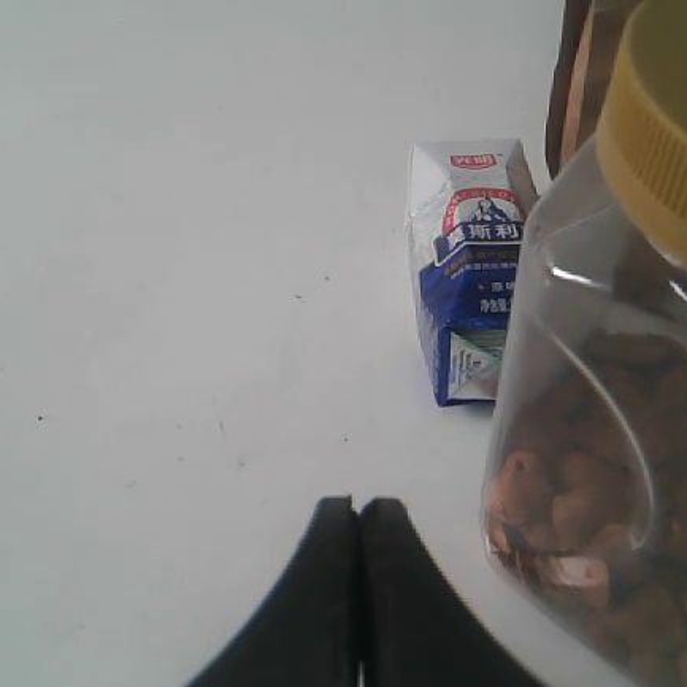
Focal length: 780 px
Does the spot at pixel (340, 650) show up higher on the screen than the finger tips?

No.

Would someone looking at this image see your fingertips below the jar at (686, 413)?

Yes.

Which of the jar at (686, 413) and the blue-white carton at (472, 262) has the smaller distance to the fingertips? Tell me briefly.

The jar is the closer one.

